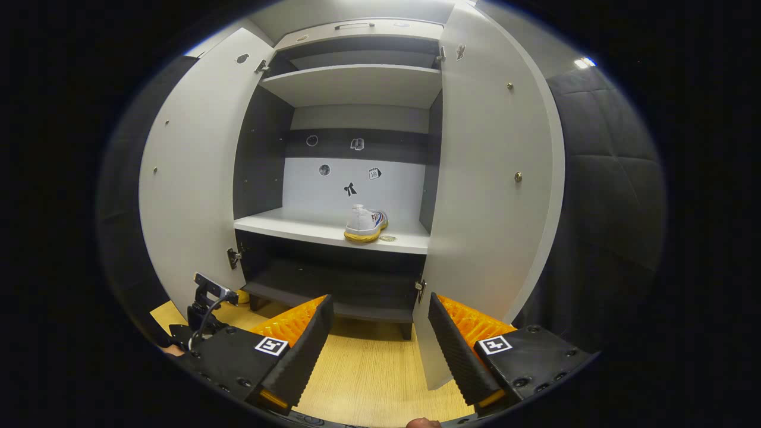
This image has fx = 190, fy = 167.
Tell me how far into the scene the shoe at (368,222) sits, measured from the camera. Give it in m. 0.341 metres
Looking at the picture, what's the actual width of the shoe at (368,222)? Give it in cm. 6.5 centimetres
